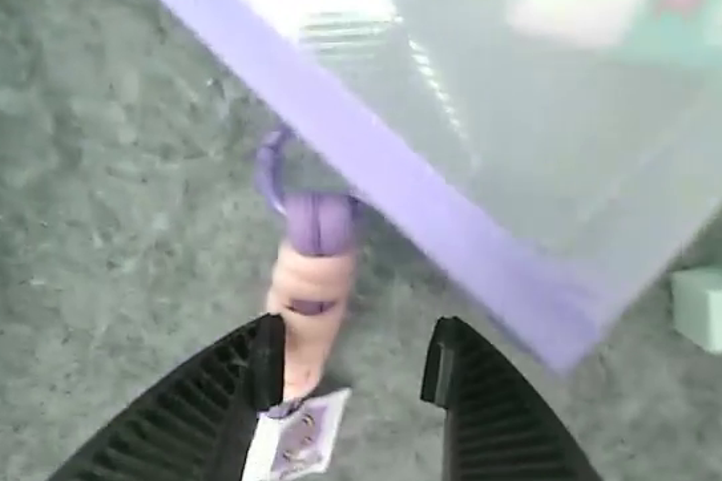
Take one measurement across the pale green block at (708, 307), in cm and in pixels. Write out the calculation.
Physical size: about 2.1 cm
Edges: (708, 267), (708, 351)
Size in pixels = 351 - 267 = 84 px
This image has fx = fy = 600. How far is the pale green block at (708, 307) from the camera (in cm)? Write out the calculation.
Depth = focal length * physical size / size in pixels = 600 * 2.1 / 84 = 15.0 cm
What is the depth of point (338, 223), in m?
0.113
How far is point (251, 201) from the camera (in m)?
0.151
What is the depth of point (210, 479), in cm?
8.6
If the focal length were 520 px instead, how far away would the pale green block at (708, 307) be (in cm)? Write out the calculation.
Depth = focal length * physical size / size in pixels = 520 * 2.1 / 84 = 13.0 cm
